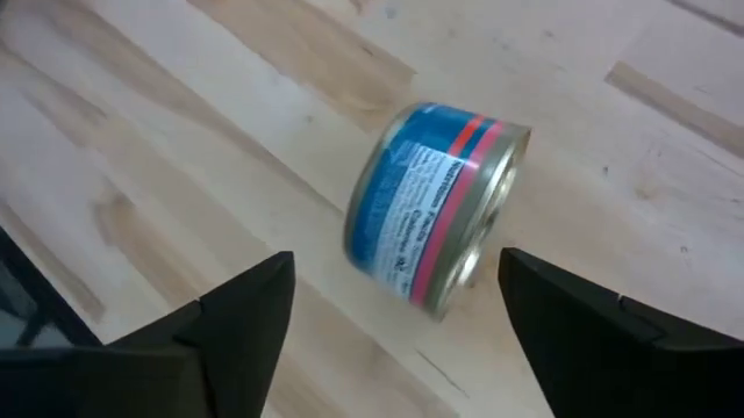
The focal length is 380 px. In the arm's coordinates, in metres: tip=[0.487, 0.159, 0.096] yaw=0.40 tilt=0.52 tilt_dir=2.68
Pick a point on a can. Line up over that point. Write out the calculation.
Can: pixel (435, 181)
Spot straight below the gripper: (418, 264)
Error right in the image ≈ 0.006 m
Error up in the image ≈ 0.027 m
Image right, in the arm's axes = (cos(yaw), sin(yaw)) = (cos(0.40), sin(0.40)) = (0.921, 0.389)
Image up, in the arm's axes = (-sin(yaw), cos(yaw)) = (-0.389, 0.921)
Move = error right × image right + error up × image up = 0.006 × (0.921, 0.389) + 0.027 × (-0.389, 0.921) = (-0.005, 0.027) m
New position = tip + move = (0.487, 0.159) + (-0.005, 0.027) = (0.482, 0.186) m
Distance to move = √((-0.005)² + 0.027²) = 0.027 m
Already lined up (within 0.02 m)? 0.027 ≥ 0.02, so no
